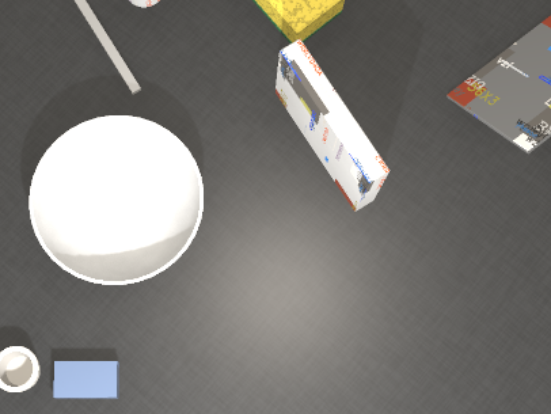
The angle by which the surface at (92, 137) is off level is 49°.
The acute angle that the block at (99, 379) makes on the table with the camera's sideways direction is 1°.
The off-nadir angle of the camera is 13°.
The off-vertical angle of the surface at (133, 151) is 58°.
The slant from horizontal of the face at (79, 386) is 0°.
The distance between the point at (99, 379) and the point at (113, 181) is 7 inches.
